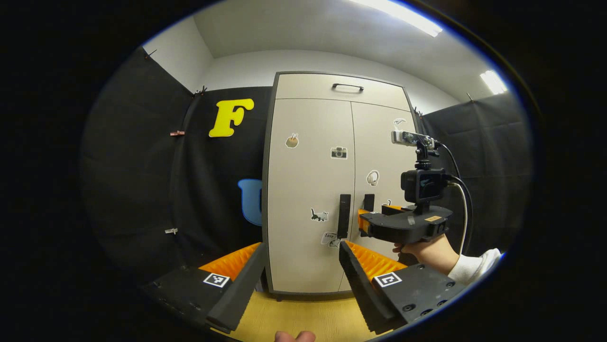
depth to the curved handle at (348, 85)	44 centimetres
proximity winner the point at (230, 194) vs the shoe cabinet at (308, 190)	The shoe cabinet at (308, 190)
farther of the point at (265, 211) and the point at (203, 155)	The point at (203, 155)
deeper of the point at (343, 70) and the point at (311, 271)	The point at (343, 70)
measured depth of the point at (339, 214)	38 centimetres
